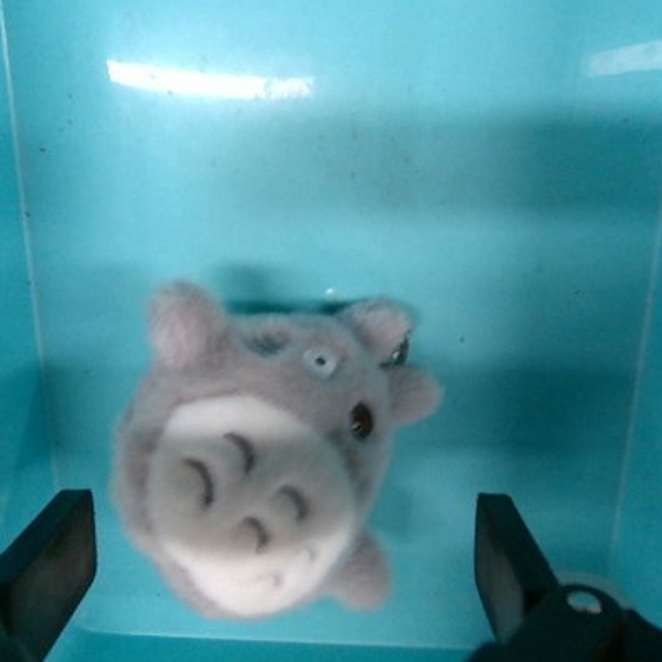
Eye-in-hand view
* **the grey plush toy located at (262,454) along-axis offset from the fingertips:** 5 mm
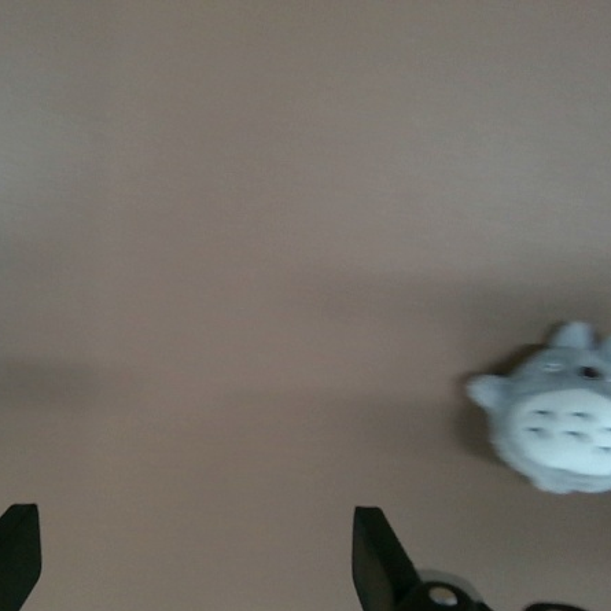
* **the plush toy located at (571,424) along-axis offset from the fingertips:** 166 mm
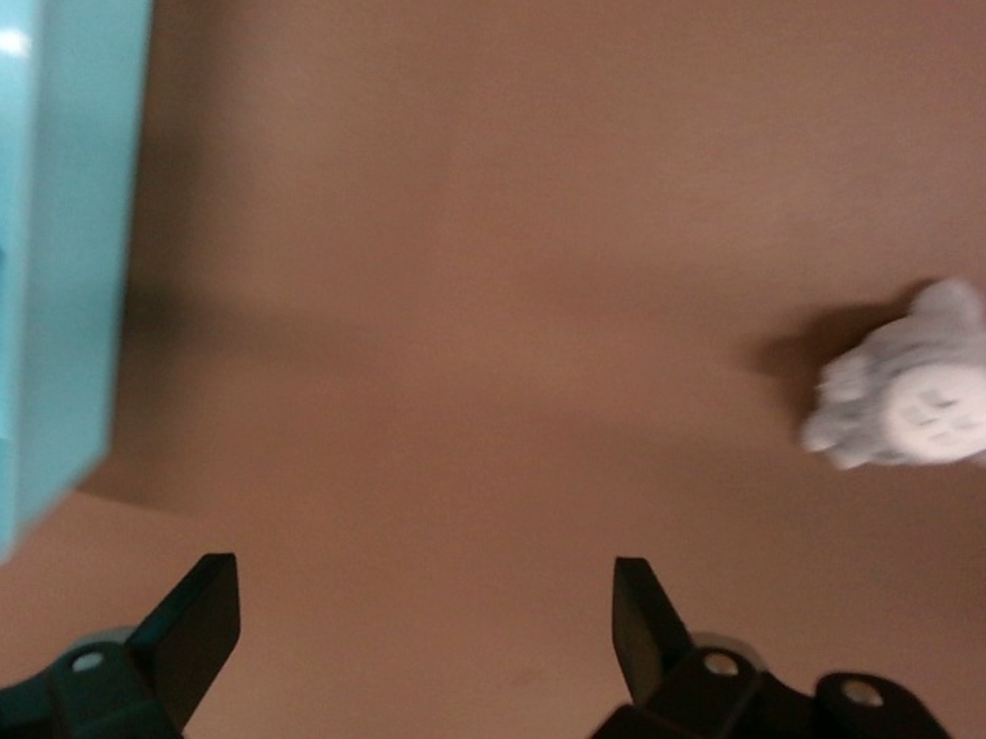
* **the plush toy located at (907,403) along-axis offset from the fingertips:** 154 mm
